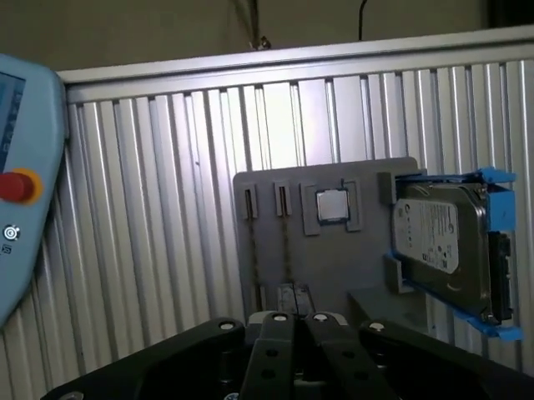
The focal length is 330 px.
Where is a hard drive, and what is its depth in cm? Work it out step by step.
Position in the image: (453, 256)
Edge pixels: (450, 181), (452, 305)
Apparent span = sqrt((452 - 450)^2 + (305 - 181)^2) = 124 px
True span ≈ 10.1 cm
Depth = focal length * true span / apparent span = 330 * 10.1 / 124 = 26.9 cm
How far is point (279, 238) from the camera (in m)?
0.36
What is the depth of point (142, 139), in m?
0.36
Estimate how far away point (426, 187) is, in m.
0.29
